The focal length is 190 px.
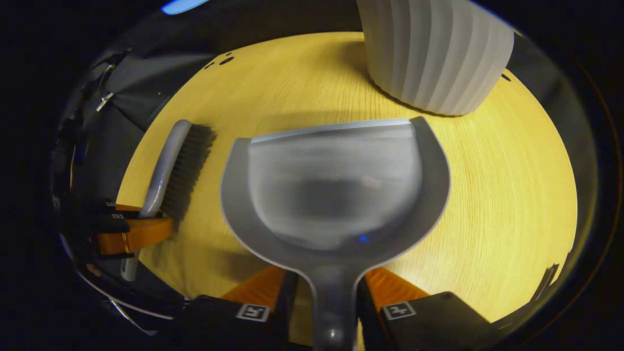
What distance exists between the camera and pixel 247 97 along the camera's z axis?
270 millimetres

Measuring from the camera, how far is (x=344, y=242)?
13.7 centimetres

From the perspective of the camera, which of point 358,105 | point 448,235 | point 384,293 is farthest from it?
point 358,105

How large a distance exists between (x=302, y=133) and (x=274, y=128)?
0.068m

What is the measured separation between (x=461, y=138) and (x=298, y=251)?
0.746 feet

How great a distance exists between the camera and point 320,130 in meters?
0.167

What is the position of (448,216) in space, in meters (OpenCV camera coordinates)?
(0.128, 0.043, 0.133)

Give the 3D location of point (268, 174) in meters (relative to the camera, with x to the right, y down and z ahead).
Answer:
(-0.042, -0.001, 0.175)

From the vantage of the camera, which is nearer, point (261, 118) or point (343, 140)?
point (343, 140)

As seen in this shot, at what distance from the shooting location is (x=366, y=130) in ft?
0.532

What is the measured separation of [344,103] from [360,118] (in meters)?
0.037

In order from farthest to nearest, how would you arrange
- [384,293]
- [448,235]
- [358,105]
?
[358,105]
[448,235]
[384,293]

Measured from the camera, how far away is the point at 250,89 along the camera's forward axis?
282 millimetres

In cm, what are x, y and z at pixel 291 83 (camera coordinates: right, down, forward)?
(-3.4, -16.8, 26.0)

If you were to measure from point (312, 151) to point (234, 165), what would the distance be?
0.075 m

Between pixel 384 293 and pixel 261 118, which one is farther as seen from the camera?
pixel 261 118

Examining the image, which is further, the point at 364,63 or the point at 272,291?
the point at 364,63

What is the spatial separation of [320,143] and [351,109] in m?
0.080

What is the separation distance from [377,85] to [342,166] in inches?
6.42

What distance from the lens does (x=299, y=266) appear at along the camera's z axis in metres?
0.106

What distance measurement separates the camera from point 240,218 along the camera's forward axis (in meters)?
0.138

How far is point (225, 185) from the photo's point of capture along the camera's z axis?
0.144 metres

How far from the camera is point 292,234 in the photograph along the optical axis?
0.149m
